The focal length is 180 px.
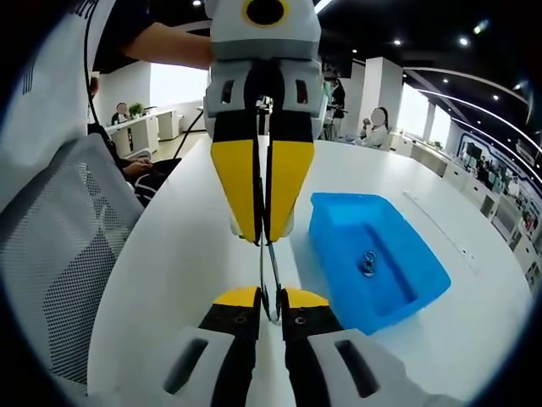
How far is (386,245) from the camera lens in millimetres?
208

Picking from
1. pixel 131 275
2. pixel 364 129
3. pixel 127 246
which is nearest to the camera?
pixel 131 275

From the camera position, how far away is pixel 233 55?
9.5 cm

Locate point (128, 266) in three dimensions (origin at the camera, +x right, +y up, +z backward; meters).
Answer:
(-0.168, -0.069, -0.149)

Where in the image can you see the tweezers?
[274, 264]

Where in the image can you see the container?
[394, 310]

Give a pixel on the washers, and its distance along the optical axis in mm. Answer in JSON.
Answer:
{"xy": [367, 263], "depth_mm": 184}

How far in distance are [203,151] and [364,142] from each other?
77.35 inches

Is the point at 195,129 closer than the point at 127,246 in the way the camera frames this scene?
No

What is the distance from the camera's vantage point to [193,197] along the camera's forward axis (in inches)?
10.90

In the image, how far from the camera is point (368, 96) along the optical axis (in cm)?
310.5

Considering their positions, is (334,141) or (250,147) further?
(334,141)

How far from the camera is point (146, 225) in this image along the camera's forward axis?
0.684 feet

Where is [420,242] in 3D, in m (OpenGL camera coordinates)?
(0.172, -0.042, -0.153)

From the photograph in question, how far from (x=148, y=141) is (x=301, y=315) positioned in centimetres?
341.3

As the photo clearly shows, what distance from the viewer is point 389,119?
3.115m

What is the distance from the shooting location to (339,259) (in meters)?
0.148

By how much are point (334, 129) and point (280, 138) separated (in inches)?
94.70

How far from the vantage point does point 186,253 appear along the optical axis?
18.4 cm

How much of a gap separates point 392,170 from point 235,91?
63.1 cm
